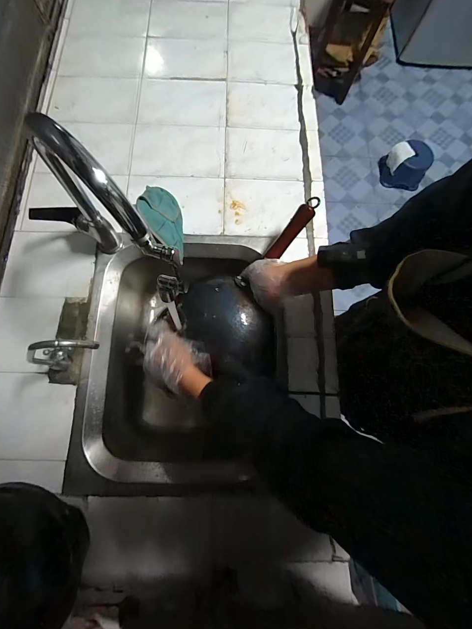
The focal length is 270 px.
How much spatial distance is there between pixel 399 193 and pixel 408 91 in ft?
2.62

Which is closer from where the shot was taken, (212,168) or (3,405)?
(3,405)

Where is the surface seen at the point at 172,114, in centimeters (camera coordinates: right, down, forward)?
(-16.8, -52.9, 67.1)

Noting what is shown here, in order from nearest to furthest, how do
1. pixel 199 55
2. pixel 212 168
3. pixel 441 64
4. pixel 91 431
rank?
pixel 91 431
pixel 212 168
pixel 199 55
pixel 441 64

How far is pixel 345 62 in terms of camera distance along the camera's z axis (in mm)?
1470

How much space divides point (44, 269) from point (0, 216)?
154 mm

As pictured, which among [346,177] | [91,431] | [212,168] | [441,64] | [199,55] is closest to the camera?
[91,431]

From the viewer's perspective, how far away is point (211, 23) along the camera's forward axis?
2.418 feet

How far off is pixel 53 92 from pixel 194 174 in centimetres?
44.3

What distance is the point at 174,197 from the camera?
0.61 m

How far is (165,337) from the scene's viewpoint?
0.51 m

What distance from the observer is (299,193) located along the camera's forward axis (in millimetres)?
634

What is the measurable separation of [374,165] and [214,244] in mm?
1504

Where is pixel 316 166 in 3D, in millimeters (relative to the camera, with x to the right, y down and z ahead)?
(195, -369, 653)

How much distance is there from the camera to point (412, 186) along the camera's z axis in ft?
4.96

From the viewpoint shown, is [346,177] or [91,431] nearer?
[91,431]

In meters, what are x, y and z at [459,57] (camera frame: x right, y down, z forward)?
(1.429, -1.660, 1.684)

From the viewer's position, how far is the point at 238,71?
0.69 meters

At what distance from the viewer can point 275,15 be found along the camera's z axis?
2.424ft

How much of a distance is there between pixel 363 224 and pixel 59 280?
1.60m

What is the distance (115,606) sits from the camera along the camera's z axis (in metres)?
0.47

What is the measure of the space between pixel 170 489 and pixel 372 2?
7.130 ft

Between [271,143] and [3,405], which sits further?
[271,143]
